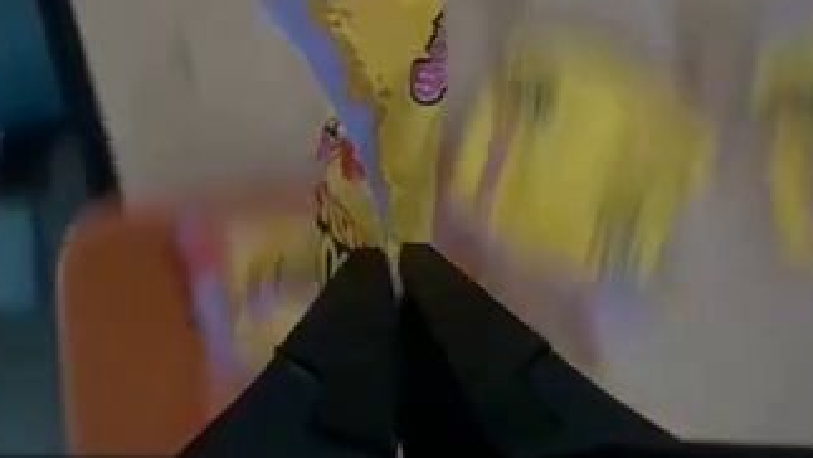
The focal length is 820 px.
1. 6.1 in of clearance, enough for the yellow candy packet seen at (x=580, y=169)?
Yes.
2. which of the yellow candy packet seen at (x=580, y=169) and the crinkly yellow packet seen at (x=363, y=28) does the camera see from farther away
I'd go with the yellow candy packet.
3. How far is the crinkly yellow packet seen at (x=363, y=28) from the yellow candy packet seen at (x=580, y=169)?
I'd say 17.2 cm.
